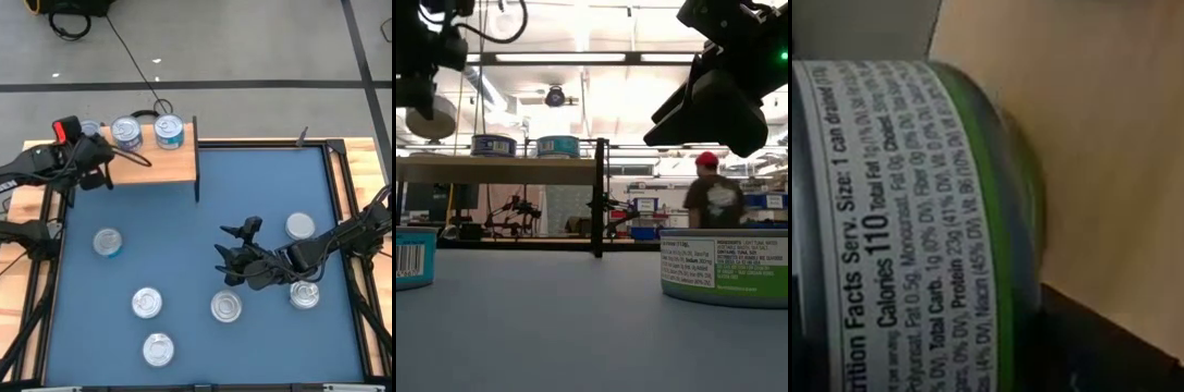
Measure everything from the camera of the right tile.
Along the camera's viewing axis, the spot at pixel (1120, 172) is 186 millimetres out.
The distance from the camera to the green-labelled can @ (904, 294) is 83 millimetres.
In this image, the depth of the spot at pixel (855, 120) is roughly 91 millimetres.
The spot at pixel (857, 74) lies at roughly 101 millimetres from the camera.
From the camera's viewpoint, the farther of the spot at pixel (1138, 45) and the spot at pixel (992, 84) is the spot at pixel (992, 84).
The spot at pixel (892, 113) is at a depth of 94 millimetres.
